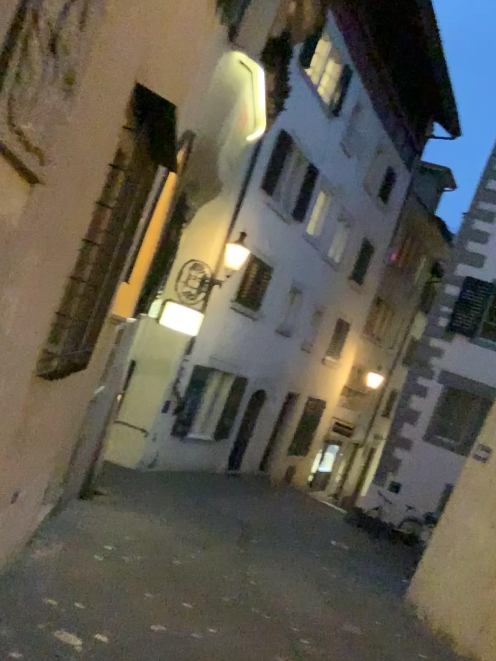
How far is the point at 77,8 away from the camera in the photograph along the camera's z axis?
2.47 metres

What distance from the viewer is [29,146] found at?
7.98 feet

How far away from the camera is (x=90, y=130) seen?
3.53m

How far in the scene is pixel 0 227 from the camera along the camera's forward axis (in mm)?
2611

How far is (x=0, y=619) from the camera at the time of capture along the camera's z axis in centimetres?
463

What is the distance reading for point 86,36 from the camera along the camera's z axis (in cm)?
280
